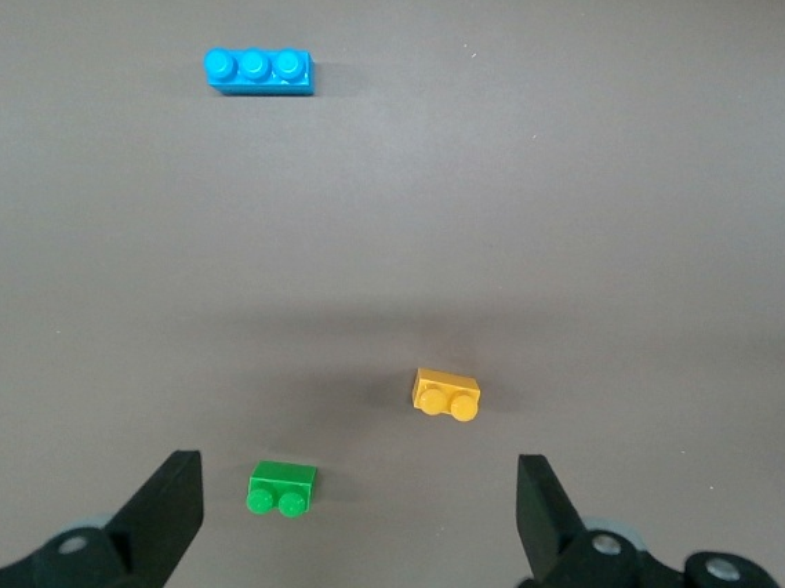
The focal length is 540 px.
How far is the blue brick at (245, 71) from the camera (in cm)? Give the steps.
Actual size ≈ 9.5 cm
Opposite edges: (206, 71), (312, 71)
Size in pixels = 312 - 206 = 106 px
Depth = focal length · actual size / size in pixels = 540 · 9.5 / 106 = 48.4 cm
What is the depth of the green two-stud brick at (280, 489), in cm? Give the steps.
Actual size ≈ 6.2 cm
Opposite edges: (248, 485), (310, 493)
Size in pixels = √((310 - 248)² + (493 - 485)²) = 63 px
Depth = focal length · actual size / size in pixels = 540 · 6.2 / 63 = 53.1 cm
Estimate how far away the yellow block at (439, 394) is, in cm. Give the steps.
Actual size ≈ 6.3 cm
Opposite edges: (414, 389), (478, 402)
Size in pixels = √((478 - 414)² + (402 - 389)²) = 65 px
Depth = focal length · actual size / size in pixels = 540 · 6.3 / 65 = 52.3 cm
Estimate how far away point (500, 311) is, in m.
0.559
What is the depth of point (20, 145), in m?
0.531
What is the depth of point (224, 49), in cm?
52.5
